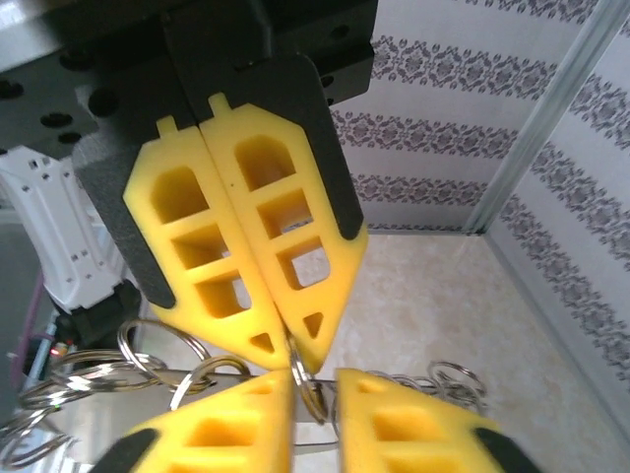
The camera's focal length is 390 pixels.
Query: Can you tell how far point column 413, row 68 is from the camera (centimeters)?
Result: around 66.1 centimeters
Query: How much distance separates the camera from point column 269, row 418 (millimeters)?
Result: around 69 millimeters
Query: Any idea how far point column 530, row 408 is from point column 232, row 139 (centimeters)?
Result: around 68.9 centimeters
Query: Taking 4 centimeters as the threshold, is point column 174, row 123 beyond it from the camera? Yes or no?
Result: yes
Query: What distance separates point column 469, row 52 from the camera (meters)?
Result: around 0.656 meters
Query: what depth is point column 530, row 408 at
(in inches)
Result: around 23.6 inches
